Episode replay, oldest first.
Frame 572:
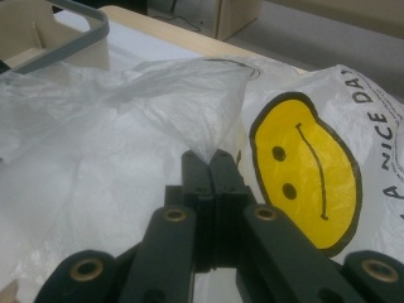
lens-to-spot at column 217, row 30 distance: 69.8 inches
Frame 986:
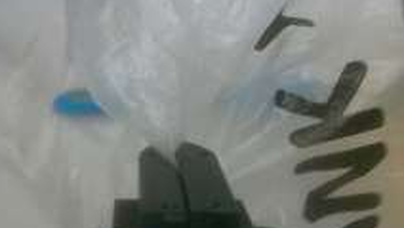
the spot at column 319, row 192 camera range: 7.2 inches
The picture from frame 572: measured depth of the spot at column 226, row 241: 3.2 inches
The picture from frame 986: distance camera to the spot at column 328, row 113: 7.8 inches
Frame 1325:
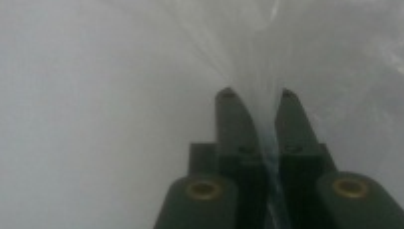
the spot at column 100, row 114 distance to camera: 5.8 inches
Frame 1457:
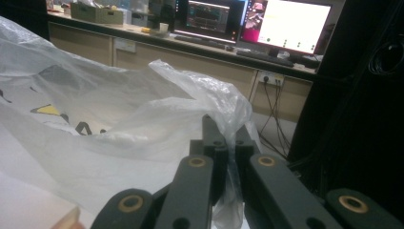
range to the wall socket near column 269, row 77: 63.0 inches
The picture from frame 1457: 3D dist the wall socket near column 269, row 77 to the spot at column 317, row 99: 18.2 inches
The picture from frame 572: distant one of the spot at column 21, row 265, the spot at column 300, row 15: the spot at column 300, row 15
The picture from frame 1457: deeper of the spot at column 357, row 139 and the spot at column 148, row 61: the spot at column 148, row 61
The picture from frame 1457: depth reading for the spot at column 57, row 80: 7.9 inches
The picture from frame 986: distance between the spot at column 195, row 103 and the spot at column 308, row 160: 2.9 inches
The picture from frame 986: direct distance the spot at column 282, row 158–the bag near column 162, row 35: 3.1 inches
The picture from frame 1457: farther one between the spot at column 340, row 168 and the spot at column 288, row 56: the spot at column 288, row 56
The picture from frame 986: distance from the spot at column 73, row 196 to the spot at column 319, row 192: 4.1 inches
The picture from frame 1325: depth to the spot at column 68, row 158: 5.6 inches
